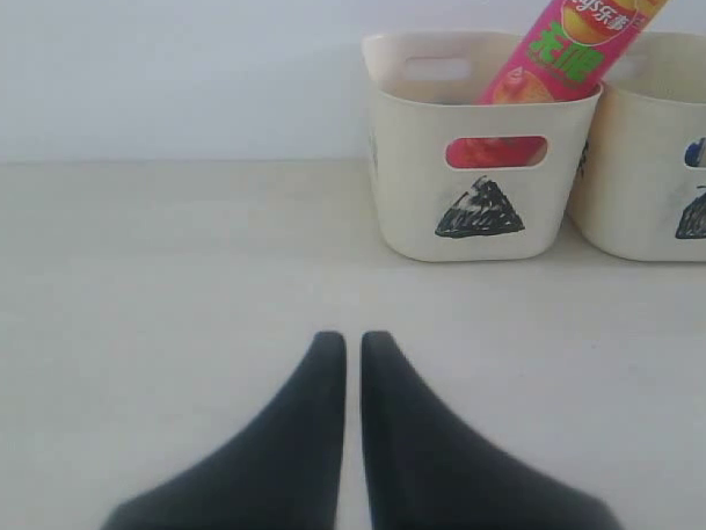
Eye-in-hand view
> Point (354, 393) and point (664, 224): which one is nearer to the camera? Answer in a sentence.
Of the two, point (354, 393) and point (664, 224), the one nearest the camera is point (354, 393).
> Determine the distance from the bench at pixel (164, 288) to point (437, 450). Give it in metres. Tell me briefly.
Straight-line distance, the bench at pixel (164, 288) to point (437, 450): 0.423 metres.
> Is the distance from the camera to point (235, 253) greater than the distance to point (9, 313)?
Yes
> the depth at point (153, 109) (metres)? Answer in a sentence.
The camera sees point (153, 109) at a depth of 0.633 metres.
